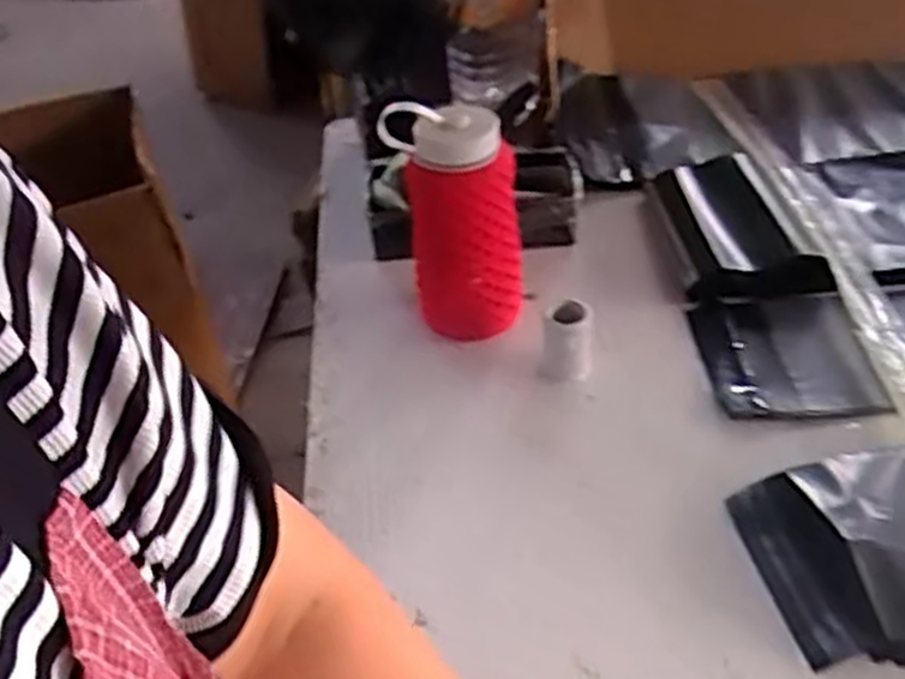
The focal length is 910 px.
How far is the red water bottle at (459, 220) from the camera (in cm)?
81.6
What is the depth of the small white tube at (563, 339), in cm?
79.4
